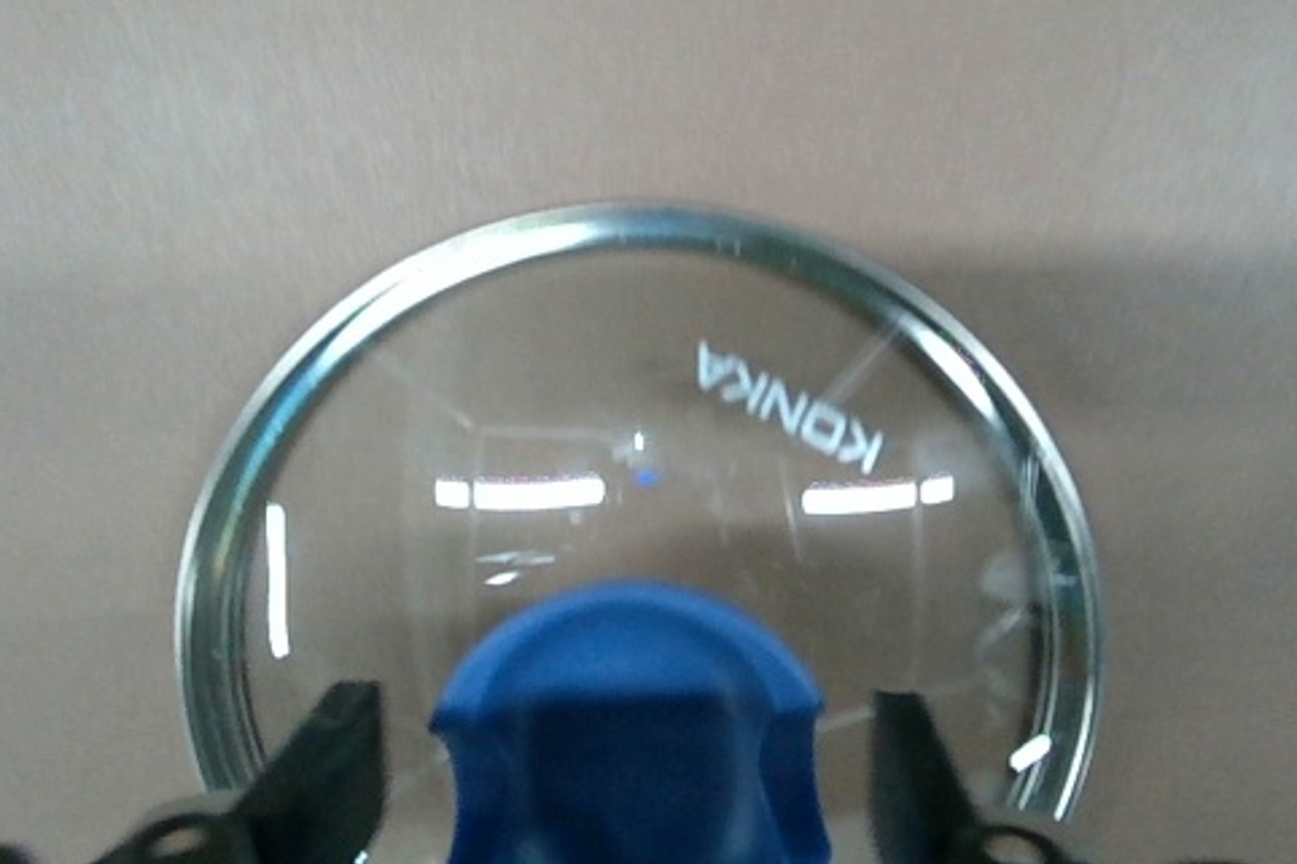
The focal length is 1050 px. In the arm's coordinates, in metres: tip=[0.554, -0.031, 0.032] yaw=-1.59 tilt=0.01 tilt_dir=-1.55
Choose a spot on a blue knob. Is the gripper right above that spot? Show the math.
Blue knob: at (625, 728)
Where the gripper would land: (626, 769)
Gap right in the image ≈ 0.002 m
Gap up in the image ≈ 0.016 m
Image right, in the arm's axes = (cos(yaw), sin(yaw)) = (cos(-1.59), sin(-1.59)) = (-0.019, -1.000)
Image up, in the arm's axes = (-sin(yaw), cos(yaw)) = (1.000, -0.019)
Move = gap right · image right + gap up · image up = 0.002 · (-0.019, -1.000) + 0.016 · (1.000, -0.019) = (0.016, -0.002) m
Target = tip + move = (0.554, -0.031) + (0.016, -0.002) = (0.570, -0.033) m
Length of the move = √(0.016² + (-0.002)²) = 0.016 m
Lined up (within 0.02 m)? 0.016 < 0.02, so yes
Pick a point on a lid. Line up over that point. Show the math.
Lid: at (703, 405)
Where the gripper would land: (626, 769)
Gap right in the image ≈ 0.014 m
Gap up in the image ≈ 0.054 m
Image right, in the arm's axes = (cos(yaw), sin(yaw)) = (cos(-1.59), sin(-1.59)) = (-0.019, -1.000)
Image up, in the arm's axes = (-sin(yaw), cos(yaw)) = (1.000, -0.019)
Move = gap right · image right + gap up · image up = 0.014 · (-0.019, -1.000) + 0.054 · (1.000, -0.019) = (0.054, -0.015) m
Target = tip + move = (0.554, -0.031) + (0.054, -0.015) = (0.608, -0.046) m
Length of the move = √(0.054² + (-0.015)²) = 0.056 m
Lined up before the move (within 0.02 m)? 0.056 ≥ 0.02, so no
